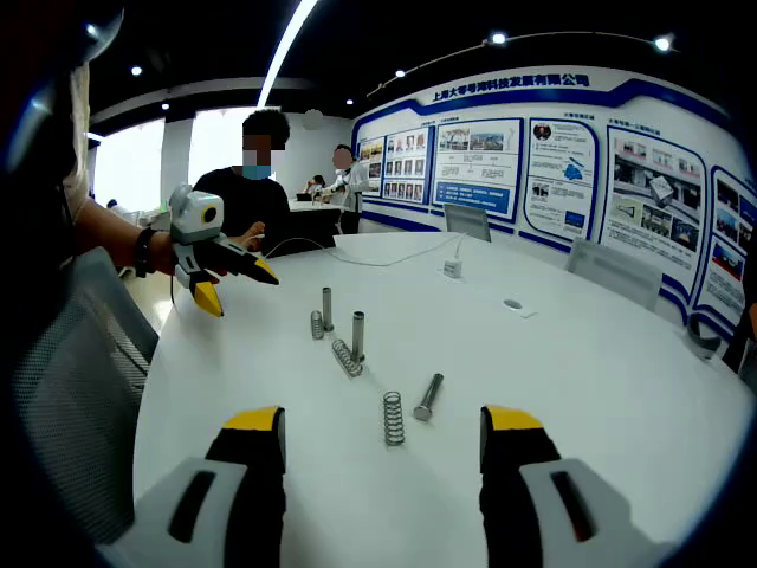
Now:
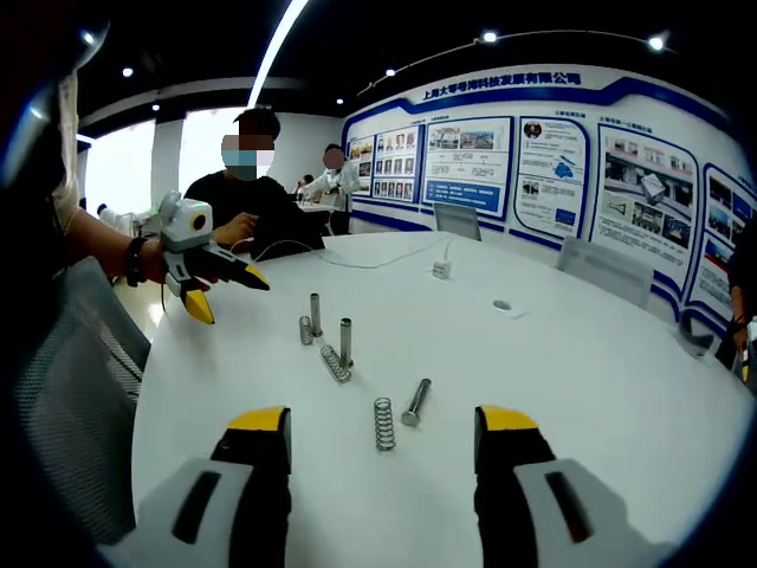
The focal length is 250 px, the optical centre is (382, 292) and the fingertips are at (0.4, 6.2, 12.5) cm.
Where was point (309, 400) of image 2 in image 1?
[317, 395]
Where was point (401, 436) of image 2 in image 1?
[411, 430]
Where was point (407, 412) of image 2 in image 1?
[419, 406]
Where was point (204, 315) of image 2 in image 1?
[212, 307]
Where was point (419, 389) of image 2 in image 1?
[431, 384]
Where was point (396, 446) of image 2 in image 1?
[405, 441]
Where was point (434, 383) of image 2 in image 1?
[446, 378]
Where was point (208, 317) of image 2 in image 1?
[217, 309]
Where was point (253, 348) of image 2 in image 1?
[262, 341]
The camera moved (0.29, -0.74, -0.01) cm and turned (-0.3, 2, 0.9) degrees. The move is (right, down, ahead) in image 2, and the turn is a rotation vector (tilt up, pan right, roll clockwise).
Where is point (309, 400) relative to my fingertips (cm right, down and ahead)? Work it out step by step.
Same point in image 1: (317, 395)
Lens distortion: small
With the camera's turn undone = (317, 395) rotated by (0.3, -2, -0.9) degrees = (309, 396)
Disparity in y = 396 - 400 = -4 px, too small to triangulate
Depth: about 21.9 cm
Right of the camera: about -7.1 cm
Down from the camera: about 10.5 cm
From the fingertips = (right, down, depth) - fingertips = (-7.1, 10.5, 21.9) - (0.4, 6.2, 12.5) = (-7.5, 4.3, 9.4) cm
Between the fingers? no
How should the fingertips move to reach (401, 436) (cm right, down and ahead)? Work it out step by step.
Same point in image 1: (411, 430)
Lens distortion: too large to triangulate
Depth: about 19.0 cm
Right of the camera: about 1.6 cm
Down from the camera: about 12.4 cm
From the fingertips = (right, down, depth) - fingertips = (1.6, 12.4, 19.0) - (0.4, 6.2, 12.5) = (1.2, 6.2, 6.5) cm
Between the fingers? no
